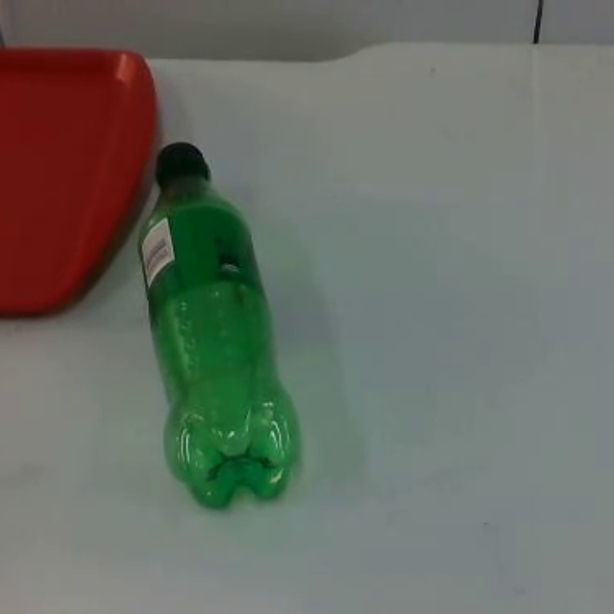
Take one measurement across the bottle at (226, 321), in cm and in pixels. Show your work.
True span ≈ 5.8 cm
Edges: (153, 330), (269, 316)
Apparent span = √((269 − 153)² + (330 − 316)²) = 117 px
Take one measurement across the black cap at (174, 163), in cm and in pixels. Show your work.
True span ≈ 2.8 cm
Edges: (155, 167), (203, 158)
Apparent span = √((203 − 155)² + (167 − 158)²) = 49 px
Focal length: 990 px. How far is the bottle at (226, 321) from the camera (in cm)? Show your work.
Depth = focal length × true span ÷ apparent span = 990 × 5.8 ÷ 117 = 49.1 cm
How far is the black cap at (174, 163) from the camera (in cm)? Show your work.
Depth = focal length × true span ÷ apparent span = 990 × 2.8 ÷ 49 = 56.6 cm
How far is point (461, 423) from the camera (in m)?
0.51
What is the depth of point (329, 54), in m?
0.75
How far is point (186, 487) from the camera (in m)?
0.48
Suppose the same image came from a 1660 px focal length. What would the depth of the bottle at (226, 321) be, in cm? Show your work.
Depth = focal length × true span ÷ apparent span = 1660 × 5.8 ÷ 117 = 82.3 cm
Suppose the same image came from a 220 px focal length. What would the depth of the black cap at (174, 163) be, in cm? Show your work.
Depth = focal length × true span ÷ apparent span = 220 × 2.8 ÷ 49 = 12.6 cm
